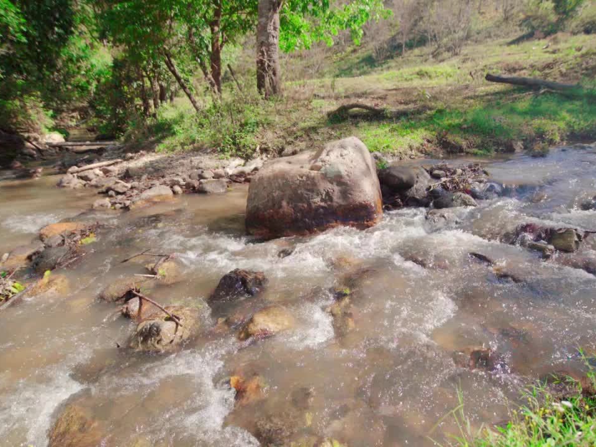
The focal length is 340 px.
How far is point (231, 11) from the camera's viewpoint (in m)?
11.6

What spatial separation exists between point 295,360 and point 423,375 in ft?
3.22

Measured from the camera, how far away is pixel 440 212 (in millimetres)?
5250

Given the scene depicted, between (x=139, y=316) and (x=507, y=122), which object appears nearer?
(x=139, y=316)

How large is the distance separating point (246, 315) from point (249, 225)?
6.93ft

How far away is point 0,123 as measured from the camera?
11264 millimetres

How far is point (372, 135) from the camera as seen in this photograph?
29.7 ft

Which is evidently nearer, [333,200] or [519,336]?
[519,336]

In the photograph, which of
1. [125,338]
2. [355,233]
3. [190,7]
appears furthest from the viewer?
[190,7]

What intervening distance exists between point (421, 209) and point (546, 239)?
1872 millimetres

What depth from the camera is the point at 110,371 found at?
2.81 meters

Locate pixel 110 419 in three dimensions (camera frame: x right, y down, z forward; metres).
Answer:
(-1.27, 1.33, 2.39)

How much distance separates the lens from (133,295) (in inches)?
150

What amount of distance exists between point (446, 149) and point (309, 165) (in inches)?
203

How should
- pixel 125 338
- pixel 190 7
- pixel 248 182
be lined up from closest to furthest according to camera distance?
pixel 125 338, pixel 248 182, pixel 190 7

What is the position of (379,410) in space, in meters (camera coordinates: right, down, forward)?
(0.55, 1.24, 2.24)

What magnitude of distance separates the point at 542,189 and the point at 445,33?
34.7m

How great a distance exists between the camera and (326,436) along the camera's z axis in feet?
6.90

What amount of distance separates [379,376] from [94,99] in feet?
55.2

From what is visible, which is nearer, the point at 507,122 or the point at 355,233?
the point at 355,233

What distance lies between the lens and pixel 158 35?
11.0 m

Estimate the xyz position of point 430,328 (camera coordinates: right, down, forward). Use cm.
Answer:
(117, 92, 294)

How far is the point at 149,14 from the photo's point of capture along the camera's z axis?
34.8 ft
